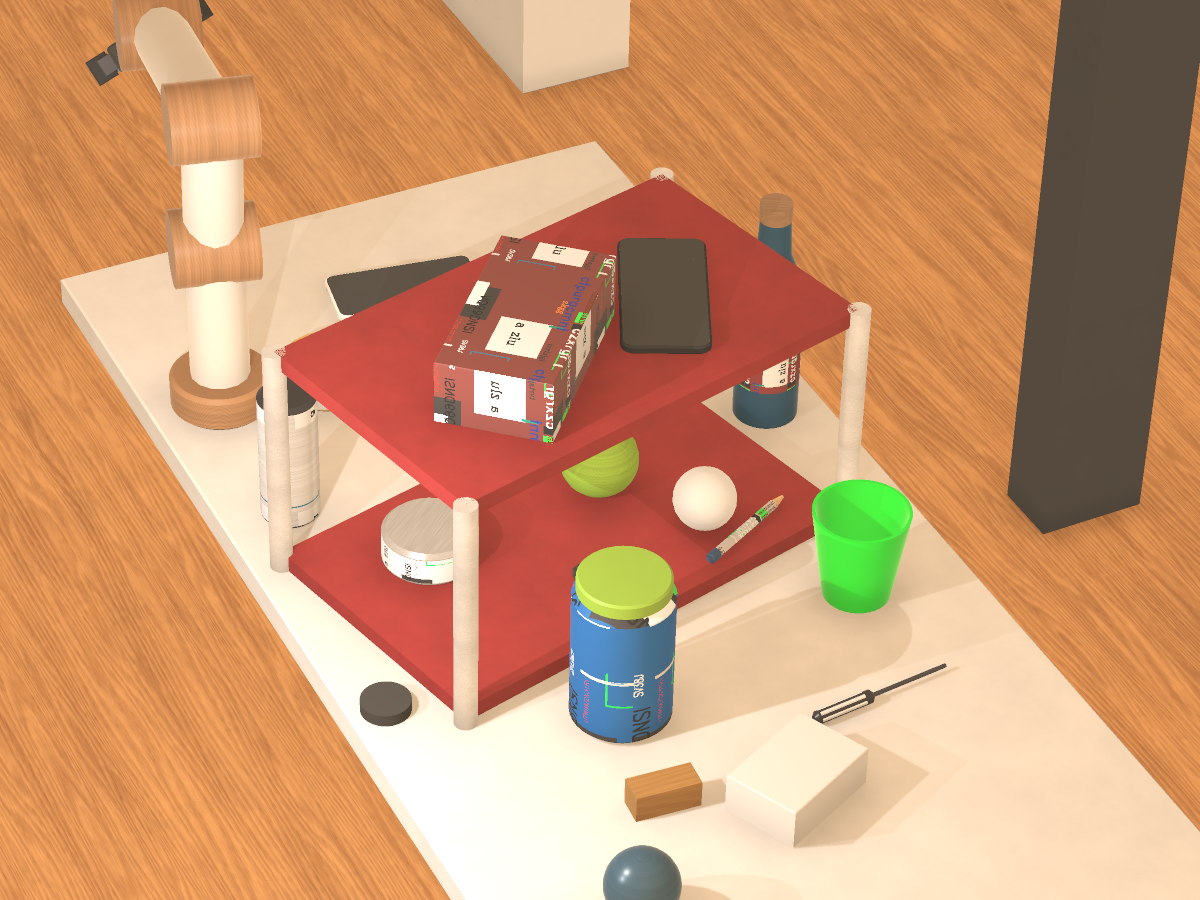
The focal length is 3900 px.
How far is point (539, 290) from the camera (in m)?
3.243
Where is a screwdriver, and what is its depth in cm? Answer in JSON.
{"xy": [861, 699], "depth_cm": 327.5}
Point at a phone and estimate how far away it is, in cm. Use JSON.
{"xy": [663, 296], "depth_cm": 332.8}
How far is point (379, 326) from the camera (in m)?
3.300
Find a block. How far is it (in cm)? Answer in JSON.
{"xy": [663, 792], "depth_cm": 316.0}
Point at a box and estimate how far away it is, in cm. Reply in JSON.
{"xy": [525, 339], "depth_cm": 318.9}
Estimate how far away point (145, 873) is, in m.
4.363
